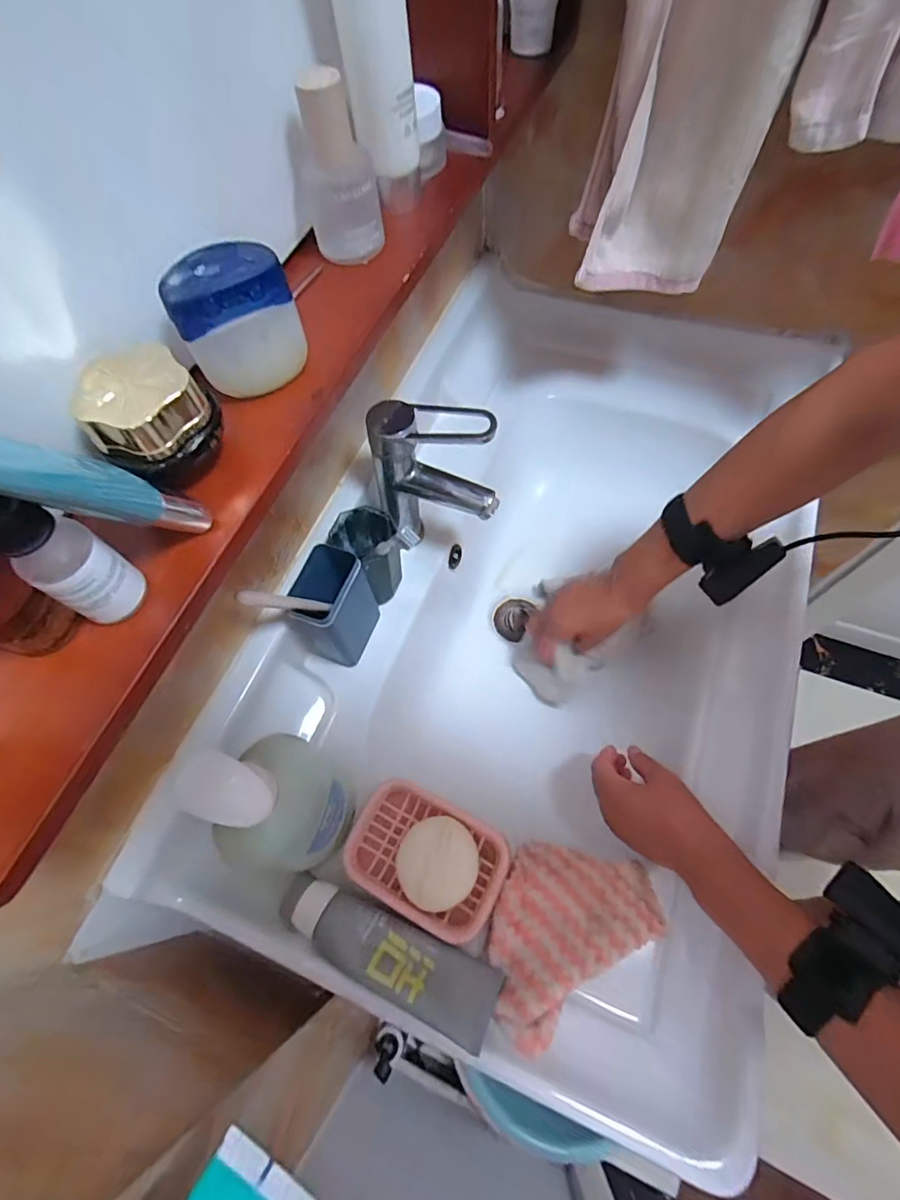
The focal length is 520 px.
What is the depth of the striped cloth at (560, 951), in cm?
41.1
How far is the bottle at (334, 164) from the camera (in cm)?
30.6
